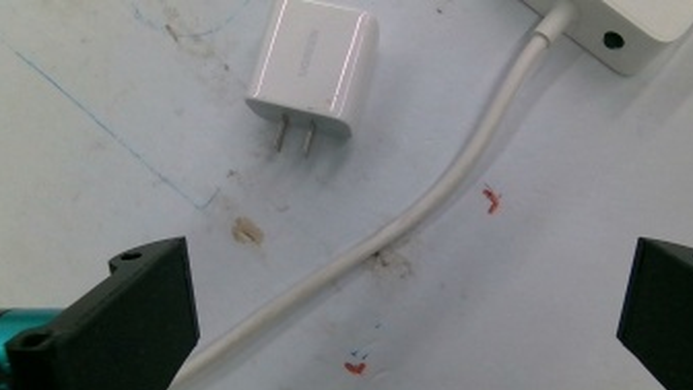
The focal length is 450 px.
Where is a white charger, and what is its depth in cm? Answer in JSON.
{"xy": [308, 89], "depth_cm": 18.5}
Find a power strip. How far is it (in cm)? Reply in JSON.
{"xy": [625, 29], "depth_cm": 18.1}
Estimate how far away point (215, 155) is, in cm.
21.3
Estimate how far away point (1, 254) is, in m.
0.22
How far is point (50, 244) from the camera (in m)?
0.21
